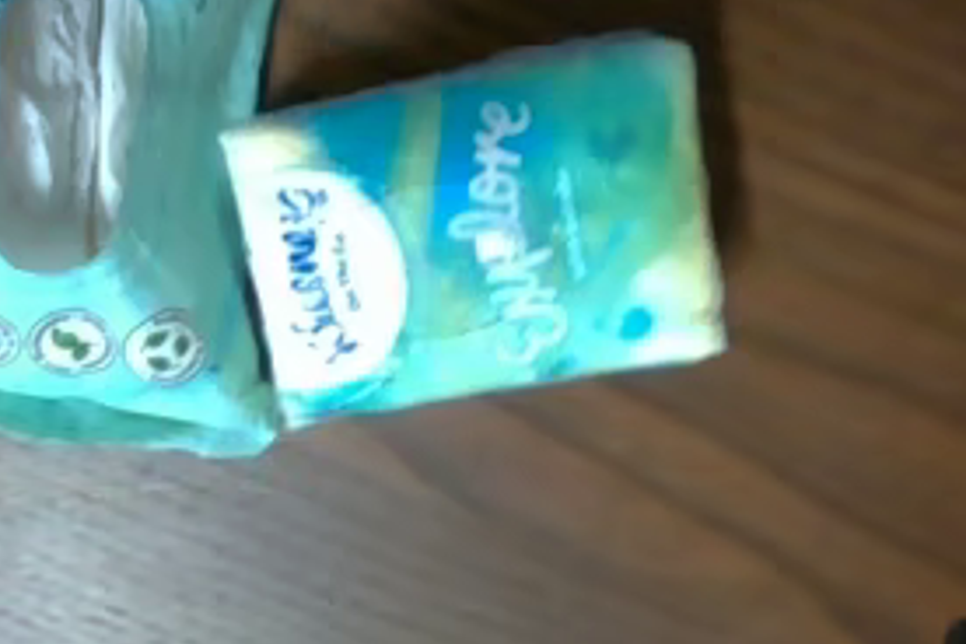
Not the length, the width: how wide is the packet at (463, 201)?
5.0 cm.
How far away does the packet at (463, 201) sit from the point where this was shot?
17.5 cm.
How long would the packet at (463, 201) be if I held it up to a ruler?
7.0 cm.
